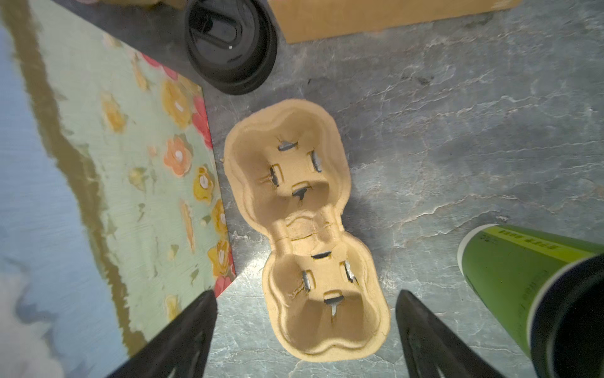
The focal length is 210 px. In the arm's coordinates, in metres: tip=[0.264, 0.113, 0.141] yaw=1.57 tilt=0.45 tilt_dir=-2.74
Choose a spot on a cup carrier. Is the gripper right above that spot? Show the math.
Cup carrier: pixel (304, 229)
Where the gripper would land: (322, 237)
Offset right in the image ≈ -0.016 m
Offset up in the image ≈ 0.008 m
Image right, in the arm's axes = (cos(yaw), sin(yaw)) = (cos(1.57), sin(1.57)) = (0.001, 1.000)
Image up, in the arm's axes = (-sin(yaw), cos(yaw)) = (-1.000, 0.001)
Move = offset right × image right + offset up × image up = -0.016 × (0.001, 1.000) + 0.008 × (-1.000, 0.001) = (-0.008, -0.016) m
Target = tip + move = (0.264, 0.113) + (-0.008, -0.016) = (0.256, 0.097) m
Distance to move = √((-0.008)² + (-0.016)²) = 0.018 m
Lined up (within 0.02 m)? 0.018 < 0.02, so yes
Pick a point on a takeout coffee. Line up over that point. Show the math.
Takeout coffee: pixel (510, 272)
Where the gripper would land: (322, 237)
Offset right in the image ≈ 0.124 m
Offset up in the image ≈ -0.007 m
Image right, in the arm's axes = (cos(yaw), sin(yaw)) = (cos(1.57), sin(1.57)) = (0.001, 1.000)
Image up, in the arm's axes = (-sin(yaw), cos(yaw)) = (-1.000, 0.001)
Move = offset right × image right + offset up × image up = 0.124 × (0.001, 1.000) + (-0.007) × (-1.000, 0.001) = (0.007, 0.124) m
Target = tip + move = (0.264, 0.113) + (0.007, 0.124) = (0.271, 0.237) m
Distance to move = √(0.007² + 0.124²) = 0.124 m
Lined up already (within 0.02 m)? 0.124 ≥ 0.02, so no
